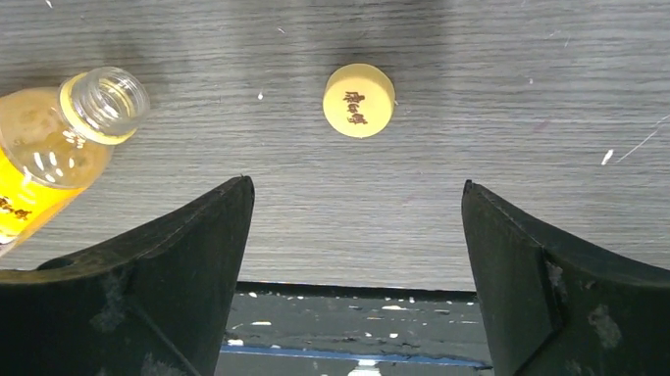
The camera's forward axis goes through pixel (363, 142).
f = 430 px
**Question:** Provide the 3D position vector of the yellow-orange juice bottle in the camera's frame, axes x right, y down, z forward, in cm.
**Answer:** -13.0, 0.0, 16.4

